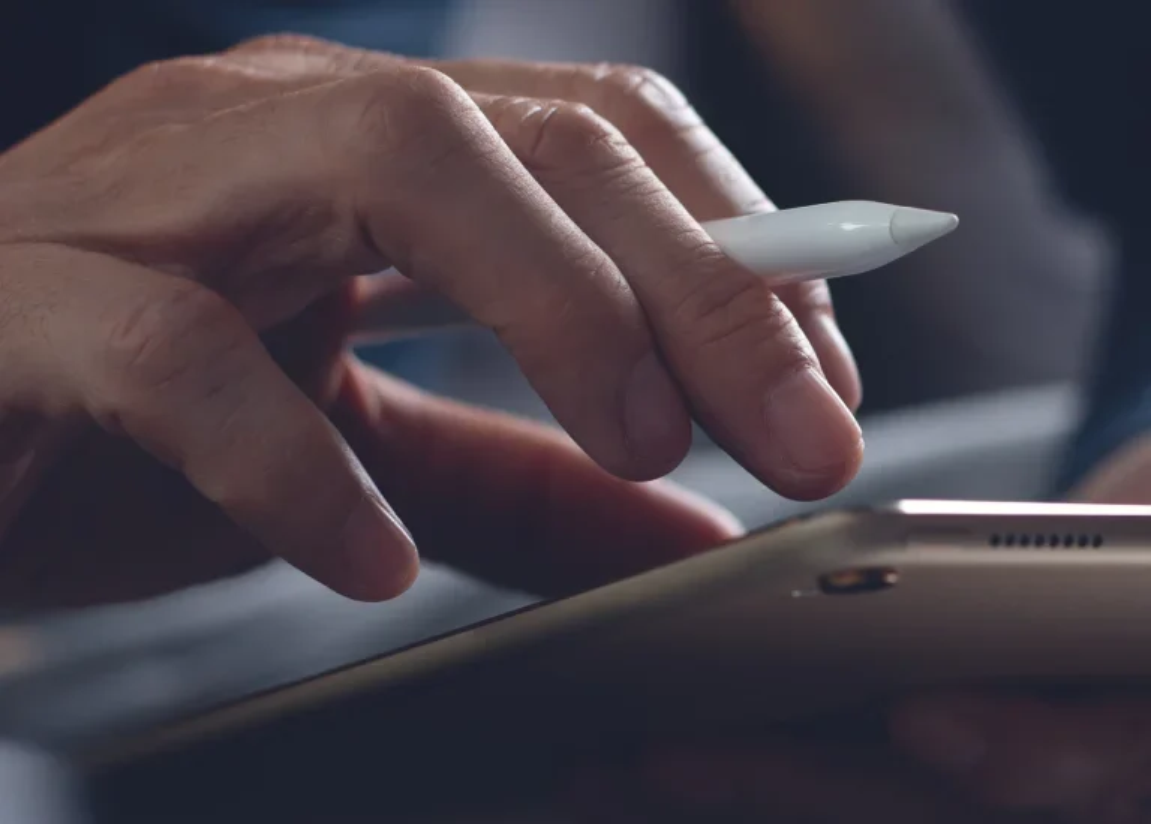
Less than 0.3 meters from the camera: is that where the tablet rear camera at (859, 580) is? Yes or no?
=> yes
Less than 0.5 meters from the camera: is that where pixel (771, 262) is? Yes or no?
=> yes
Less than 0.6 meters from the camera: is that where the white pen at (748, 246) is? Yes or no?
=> yes
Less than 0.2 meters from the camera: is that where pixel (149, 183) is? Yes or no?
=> no
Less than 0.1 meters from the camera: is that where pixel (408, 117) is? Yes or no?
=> no
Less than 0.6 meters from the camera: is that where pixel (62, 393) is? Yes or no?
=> yes
